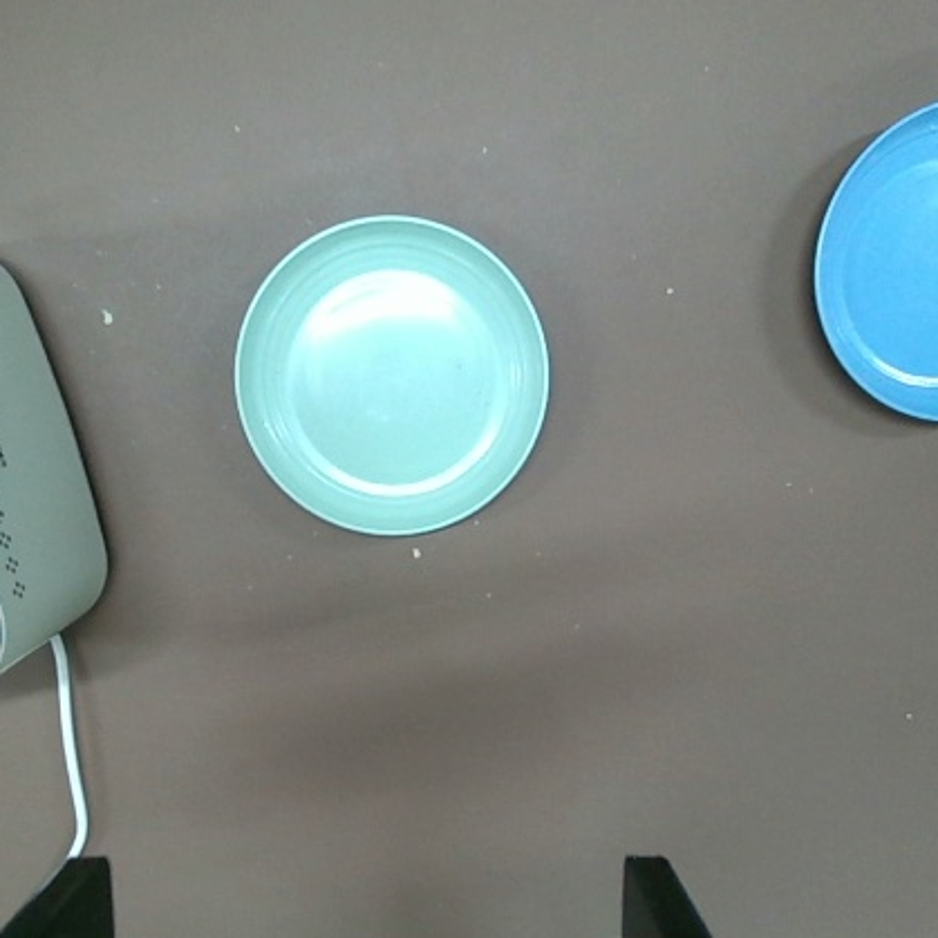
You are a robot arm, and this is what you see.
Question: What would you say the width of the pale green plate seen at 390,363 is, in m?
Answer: Approx. 0.197 meters.

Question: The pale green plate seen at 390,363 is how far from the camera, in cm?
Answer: Approx. 56.4 centimeters.

